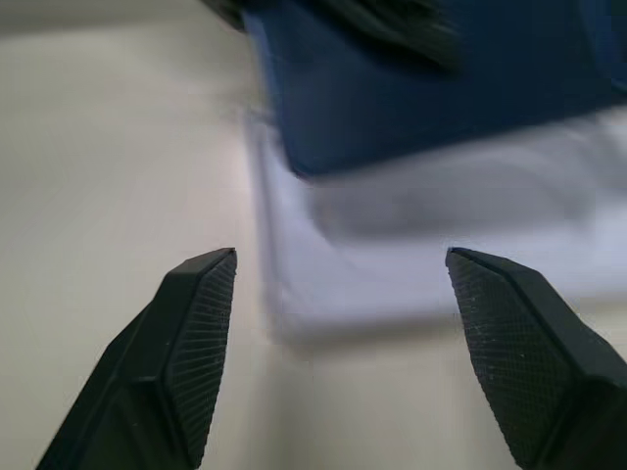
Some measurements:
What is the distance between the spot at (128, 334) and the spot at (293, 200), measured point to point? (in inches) 4
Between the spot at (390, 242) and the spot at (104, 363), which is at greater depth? spot at (390, 242)
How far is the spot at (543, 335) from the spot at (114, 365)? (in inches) 3
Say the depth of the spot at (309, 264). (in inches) 6
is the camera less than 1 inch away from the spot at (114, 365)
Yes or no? no
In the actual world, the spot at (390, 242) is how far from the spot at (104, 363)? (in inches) 5
